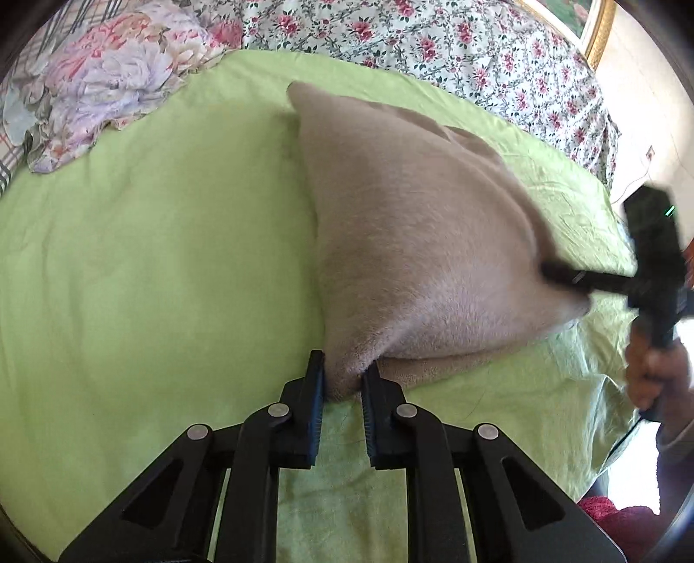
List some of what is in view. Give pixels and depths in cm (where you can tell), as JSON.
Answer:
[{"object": "floral quilt", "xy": [434, 43]}, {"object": "light green sheet", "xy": [152, 260], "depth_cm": 12.7}, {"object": "small beige fleece garment", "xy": [417, 243], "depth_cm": 12.5}, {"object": "dark red cloth", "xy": [607, 511]}, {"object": "flowered pillow", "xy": [109, 87]}]

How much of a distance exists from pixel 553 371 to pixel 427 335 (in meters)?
0.141

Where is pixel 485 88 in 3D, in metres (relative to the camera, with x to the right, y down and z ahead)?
(0.327, -0.467, 0.418)

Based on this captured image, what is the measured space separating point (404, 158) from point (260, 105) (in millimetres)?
242

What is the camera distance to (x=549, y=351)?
169 millimetres

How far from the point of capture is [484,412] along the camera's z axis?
126 mm

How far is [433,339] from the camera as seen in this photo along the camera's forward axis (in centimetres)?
11.9

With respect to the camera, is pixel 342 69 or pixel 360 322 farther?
pixel 342 69

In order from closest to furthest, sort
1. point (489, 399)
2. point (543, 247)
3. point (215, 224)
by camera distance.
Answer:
point (489, 399), point (215, 224), point (543, 247)

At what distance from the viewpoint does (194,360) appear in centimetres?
10.7

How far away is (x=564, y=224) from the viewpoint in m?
0.333

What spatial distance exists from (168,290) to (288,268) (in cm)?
6.9

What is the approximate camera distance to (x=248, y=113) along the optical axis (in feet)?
0.838

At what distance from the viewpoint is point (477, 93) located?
1.408 ft

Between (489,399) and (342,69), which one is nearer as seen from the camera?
(489,399)

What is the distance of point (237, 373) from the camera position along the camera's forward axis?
109 millimetres

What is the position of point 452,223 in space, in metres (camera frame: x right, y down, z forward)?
(0.062, -0.039, 0.139)

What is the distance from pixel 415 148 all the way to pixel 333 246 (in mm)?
101
